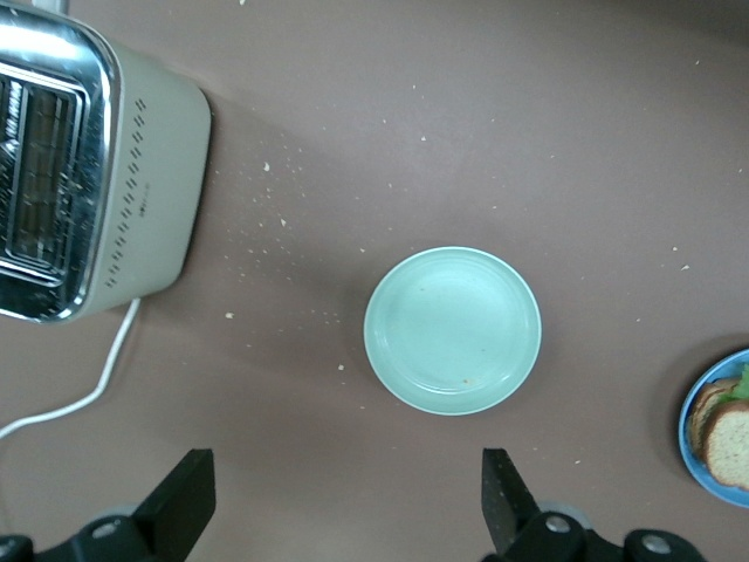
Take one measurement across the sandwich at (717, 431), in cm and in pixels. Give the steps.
Physical size: about 11.3 cm
Edge pixels: (717, 381), (717, 481)
Size in the image = 481 - 381 = 100 px
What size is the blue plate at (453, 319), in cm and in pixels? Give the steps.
Physical size: about 19.9 cm
Edge pixels: (391, 391), (513, 270)
Size in the image = sqrt((513 - 391)^2 + (391 - 270)^2) = 172 px
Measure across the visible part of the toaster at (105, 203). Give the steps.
Physical size: about 22.5 cm
Edge pixels: (105, 39), (105, 308)
Size in the image = 308 - 39 = 269 px
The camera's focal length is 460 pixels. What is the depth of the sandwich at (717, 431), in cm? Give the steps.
Depth = focal length * physical size / size in the image = 460 * 11.3 / 100 = 52.0 cm
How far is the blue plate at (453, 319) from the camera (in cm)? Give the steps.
Depth = focal length * physical size / size in the image = 460 * 19.9 / 172 = 53.2 cm
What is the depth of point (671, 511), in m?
0.55
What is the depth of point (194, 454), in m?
0.14
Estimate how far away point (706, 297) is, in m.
0.50
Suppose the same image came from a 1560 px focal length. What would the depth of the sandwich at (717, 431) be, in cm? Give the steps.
Depth = focal length * physical size / size in the image = 1560 * 11.3 / 100 = 176.3 cm
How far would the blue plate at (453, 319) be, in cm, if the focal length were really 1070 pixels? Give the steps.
Depth = focal length * physical size / size in the image = 1070 * 19.9 / 172 = 123.8 cm
